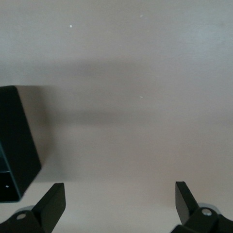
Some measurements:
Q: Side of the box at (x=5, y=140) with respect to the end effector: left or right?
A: left
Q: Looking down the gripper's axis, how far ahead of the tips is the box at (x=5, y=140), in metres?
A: 0.197
